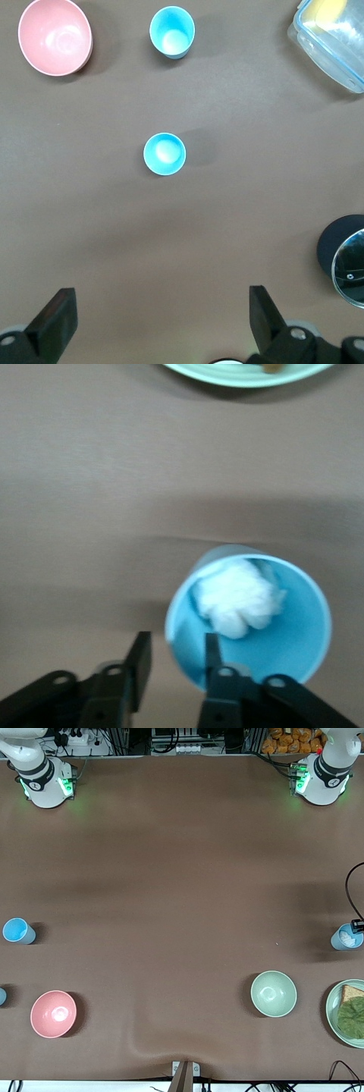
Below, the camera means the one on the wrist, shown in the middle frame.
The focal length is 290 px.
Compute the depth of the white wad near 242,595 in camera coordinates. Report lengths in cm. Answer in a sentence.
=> The white wad near 242,595 sits about 17.7cm away.
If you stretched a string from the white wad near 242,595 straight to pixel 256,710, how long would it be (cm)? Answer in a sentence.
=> I get 7.9cm.
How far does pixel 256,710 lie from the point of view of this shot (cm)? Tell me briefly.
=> Maybe 10.4cm.
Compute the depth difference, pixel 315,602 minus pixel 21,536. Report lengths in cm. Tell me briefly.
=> Roughly -7.2cm.
